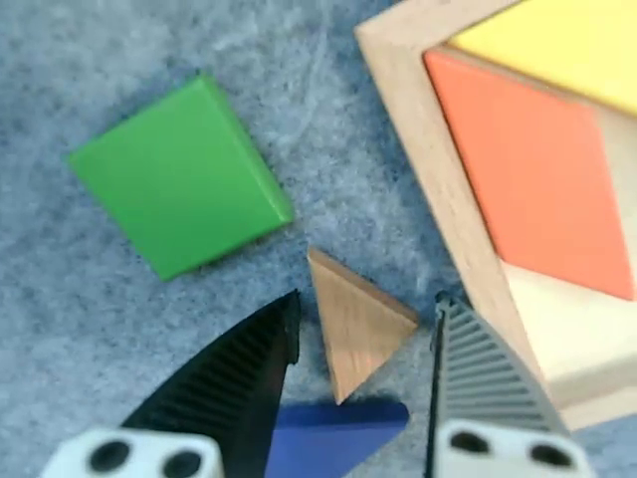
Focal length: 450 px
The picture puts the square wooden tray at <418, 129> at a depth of 92 millimeters.
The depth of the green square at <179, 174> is 95 millimeters.
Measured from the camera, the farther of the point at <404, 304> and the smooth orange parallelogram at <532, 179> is the point at <404, 304>.
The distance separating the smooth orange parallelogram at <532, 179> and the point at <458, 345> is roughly 39 millimeters.
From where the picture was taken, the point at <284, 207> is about 100 millimeters away.
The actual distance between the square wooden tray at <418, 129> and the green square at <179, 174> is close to 51 millimeters.
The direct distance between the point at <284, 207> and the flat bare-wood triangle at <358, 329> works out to 36 millimeters.
